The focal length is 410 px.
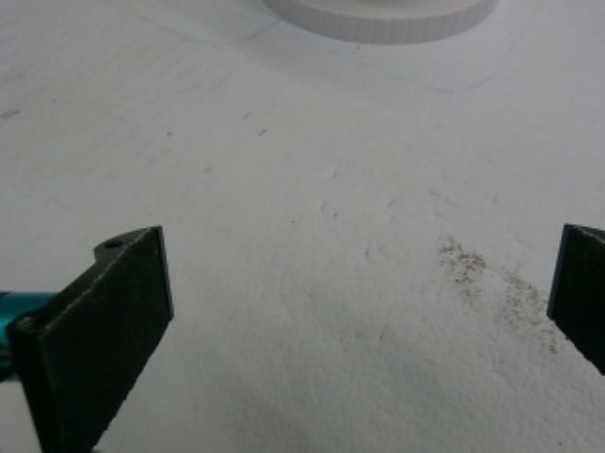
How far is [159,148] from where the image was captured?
0.631ft

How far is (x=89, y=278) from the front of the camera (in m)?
0.072

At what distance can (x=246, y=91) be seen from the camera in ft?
0.704

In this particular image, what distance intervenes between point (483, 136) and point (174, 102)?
0.502 ft

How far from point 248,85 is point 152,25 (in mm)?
87

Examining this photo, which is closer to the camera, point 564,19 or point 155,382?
point 155,382

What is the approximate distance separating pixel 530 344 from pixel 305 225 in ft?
0.298

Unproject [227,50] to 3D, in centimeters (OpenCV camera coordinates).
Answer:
(-4.2, -10.1, 23.6)

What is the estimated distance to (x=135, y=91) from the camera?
0.707 feet

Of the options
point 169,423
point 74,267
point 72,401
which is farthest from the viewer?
point 74,267

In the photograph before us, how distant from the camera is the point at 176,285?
5.98 inches

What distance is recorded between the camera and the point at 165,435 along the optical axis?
0.406ft

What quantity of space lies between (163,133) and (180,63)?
0.056 meters

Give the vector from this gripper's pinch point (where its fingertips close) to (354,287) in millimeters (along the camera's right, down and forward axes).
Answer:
(7, 16, 37)

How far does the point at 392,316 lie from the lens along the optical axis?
0.470 ft

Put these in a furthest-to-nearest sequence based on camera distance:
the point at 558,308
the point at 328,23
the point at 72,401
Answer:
the point at 328,23, the point at 558,308, the point at 72,401

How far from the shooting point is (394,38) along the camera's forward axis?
0.236 meters

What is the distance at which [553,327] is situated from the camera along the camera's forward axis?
139mm

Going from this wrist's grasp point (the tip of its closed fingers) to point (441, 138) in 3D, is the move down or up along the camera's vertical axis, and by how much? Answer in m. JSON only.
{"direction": "up", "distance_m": 0.048}

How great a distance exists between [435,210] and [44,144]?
0.181 metres

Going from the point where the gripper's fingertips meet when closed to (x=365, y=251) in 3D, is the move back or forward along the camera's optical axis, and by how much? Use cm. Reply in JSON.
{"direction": "forward", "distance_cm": 4.6}

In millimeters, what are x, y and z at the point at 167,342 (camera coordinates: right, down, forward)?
(-45, 39, 140)

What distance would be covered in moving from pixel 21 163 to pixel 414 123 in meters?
0.183

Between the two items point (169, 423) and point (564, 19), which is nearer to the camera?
point (169, 423)

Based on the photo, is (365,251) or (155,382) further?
(365,251)

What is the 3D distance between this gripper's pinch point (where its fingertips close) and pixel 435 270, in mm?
56

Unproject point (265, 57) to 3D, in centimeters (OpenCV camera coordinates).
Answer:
(-2.0, -9.5, 23.1)
